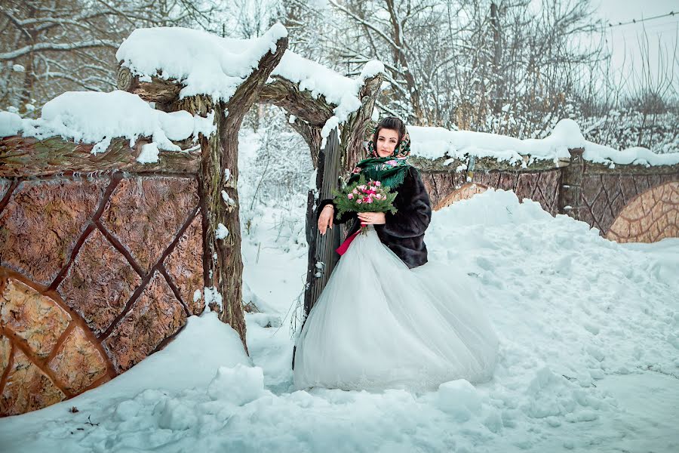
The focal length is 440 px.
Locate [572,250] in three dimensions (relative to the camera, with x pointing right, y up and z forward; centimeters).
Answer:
(292, -30, 553)

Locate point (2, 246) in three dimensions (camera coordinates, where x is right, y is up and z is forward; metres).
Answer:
(-1.63, -0.10, 2.14)

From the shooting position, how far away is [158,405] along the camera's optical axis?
2.23 metres

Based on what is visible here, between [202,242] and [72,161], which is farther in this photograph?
[202,242]

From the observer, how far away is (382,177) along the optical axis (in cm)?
327

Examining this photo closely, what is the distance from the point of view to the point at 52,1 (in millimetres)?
7617

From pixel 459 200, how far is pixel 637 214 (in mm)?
5366

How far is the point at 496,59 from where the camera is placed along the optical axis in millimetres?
10430

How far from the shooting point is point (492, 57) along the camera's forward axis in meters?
10.8

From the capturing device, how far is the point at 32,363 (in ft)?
7.25

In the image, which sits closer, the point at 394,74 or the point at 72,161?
the point at 72,161

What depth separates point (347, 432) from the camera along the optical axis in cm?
204

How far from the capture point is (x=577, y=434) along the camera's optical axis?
226cm

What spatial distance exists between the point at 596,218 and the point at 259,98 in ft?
25.6

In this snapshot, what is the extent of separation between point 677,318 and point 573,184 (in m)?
4.12

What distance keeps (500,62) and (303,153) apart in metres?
5.28

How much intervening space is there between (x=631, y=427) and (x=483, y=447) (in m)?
0.90

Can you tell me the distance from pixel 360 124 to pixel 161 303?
2.11 m

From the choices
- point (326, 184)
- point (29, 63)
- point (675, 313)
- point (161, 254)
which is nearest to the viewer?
point (161, 254)

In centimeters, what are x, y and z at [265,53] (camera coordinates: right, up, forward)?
(-49, 113, 289)

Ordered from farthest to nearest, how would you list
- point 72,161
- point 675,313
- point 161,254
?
point 675,313
point 161,254
point 72,161

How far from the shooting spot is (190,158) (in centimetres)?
286

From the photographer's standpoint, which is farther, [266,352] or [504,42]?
[504,42]
